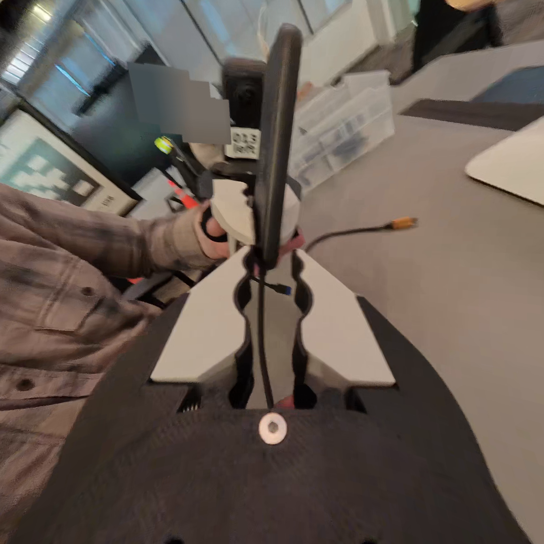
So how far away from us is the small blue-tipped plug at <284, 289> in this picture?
32.9 cm

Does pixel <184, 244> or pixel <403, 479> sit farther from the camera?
pixel <184, 244>

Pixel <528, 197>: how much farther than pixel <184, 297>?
12.8 cm

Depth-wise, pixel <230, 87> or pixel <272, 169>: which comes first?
pixel <272, 169>

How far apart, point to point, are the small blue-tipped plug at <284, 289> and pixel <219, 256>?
11.3 cm

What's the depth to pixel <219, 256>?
35.3 cm

